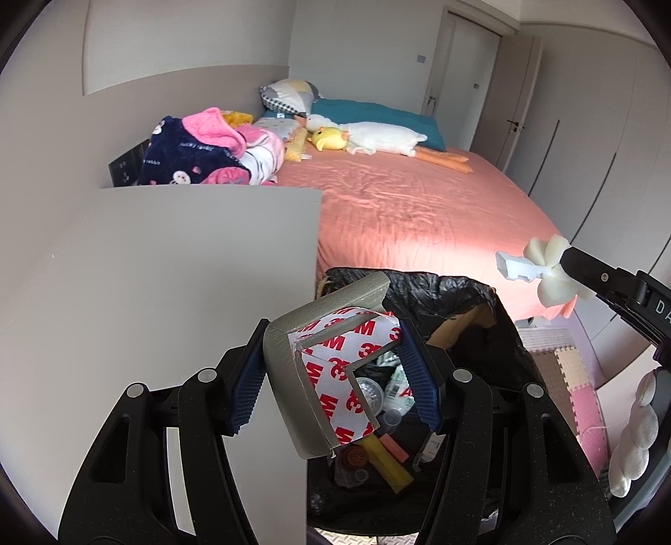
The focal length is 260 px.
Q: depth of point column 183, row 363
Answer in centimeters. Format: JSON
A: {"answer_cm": 17.7}
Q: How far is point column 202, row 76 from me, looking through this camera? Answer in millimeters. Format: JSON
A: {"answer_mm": 660}
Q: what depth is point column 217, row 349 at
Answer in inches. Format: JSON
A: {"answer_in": 7.6}
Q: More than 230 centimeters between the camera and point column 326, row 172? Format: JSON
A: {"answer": false}
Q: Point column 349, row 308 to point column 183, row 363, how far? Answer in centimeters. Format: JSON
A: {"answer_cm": 16.5}
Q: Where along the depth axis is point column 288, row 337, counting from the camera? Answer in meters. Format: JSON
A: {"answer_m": 0.091}
